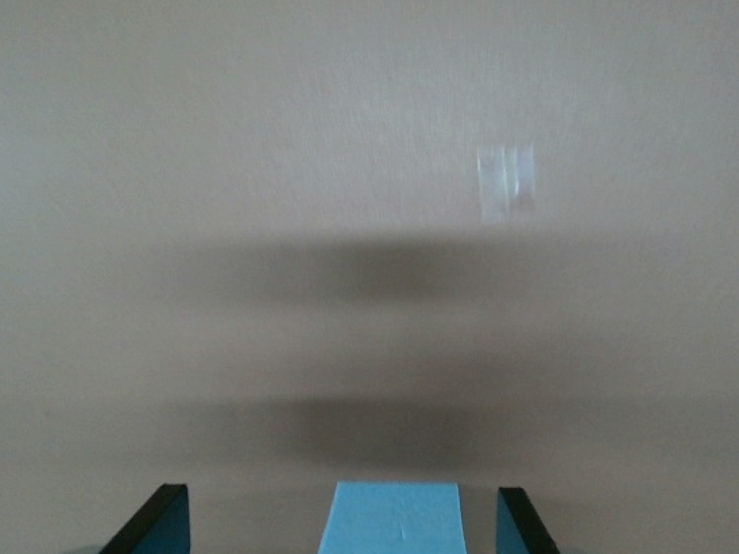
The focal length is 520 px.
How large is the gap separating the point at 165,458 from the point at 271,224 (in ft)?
0.437

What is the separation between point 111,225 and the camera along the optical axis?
0.792 ft

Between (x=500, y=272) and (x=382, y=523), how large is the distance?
0.116m

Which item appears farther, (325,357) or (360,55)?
(325,357)

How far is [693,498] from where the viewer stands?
0.788 feet

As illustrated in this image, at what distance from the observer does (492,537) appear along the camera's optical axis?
253mm

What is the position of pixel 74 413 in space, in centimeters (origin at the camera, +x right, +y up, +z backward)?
(-14.9, -6.9, -26.1)

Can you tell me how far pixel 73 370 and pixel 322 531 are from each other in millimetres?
149

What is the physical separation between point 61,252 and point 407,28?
0.609 ft

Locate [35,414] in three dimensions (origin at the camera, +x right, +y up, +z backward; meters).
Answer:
(-0.170, -0.070, -0.263)

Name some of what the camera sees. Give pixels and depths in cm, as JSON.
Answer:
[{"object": "blue block", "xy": [391, 546], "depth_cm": 18.4}]

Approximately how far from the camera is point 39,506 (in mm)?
273

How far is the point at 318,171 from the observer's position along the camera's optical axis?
9.00 inches

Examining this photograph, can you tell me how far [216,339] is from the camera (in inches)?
9.73

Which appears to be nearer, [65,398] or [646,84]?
[646,84]

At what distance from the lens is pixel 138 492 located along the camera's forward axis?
0.267 meters

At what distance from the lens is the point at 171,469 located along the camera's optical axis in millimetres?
262
